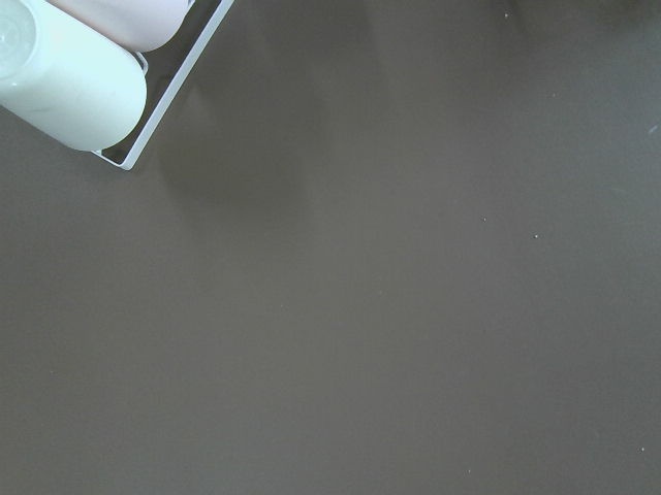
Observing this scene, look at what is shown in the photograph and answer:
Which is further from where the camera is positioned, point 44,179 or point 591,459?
point 44,179

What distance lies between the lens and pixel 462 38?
1.277 ft

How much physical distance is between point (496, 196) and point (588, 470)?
0.723ft

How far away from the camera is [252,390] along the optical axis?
0.377 m

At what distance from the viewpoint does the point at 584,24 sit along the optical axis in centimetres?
38.7

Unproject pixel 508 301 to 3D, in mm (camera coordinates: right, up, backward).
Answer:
(138, -40, -373)

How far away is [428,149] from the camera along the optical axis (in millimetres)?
384

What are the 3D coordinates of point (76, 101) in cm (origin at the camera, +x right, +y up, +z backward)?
(-14.3, 8.4, -27.1)

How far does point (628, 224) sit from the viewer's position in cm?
37.4

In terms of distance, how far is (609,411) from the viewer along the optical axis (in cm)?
36.5

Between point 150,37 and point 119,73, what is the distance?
0.123 feet

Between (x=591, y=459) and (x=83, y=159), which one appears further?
(x=83, y=159)

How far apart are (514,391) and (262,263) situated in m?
0.219

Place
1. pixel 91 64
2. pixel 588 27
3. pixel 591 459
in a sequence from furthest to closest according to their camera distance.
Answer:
pixel 588 27 → pixel 591 459 → pixel 91 64

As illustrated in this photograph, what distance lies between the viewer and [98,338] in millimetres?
384

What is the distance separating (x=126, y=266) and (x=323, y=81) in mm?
219

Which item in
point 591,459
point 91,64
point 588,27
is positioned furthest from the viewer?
point 588,27

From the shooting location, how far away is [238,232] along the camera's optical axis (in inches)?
15.17

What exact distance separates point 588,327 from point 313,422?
22.4 centimetres

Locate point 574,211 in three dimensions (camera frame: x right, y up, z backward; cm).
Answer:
(19.1, 3.0, -37.6)

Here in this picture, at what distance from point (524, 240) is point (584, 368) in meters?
0.108

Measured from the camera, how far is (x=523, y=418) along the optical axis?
36.7cm
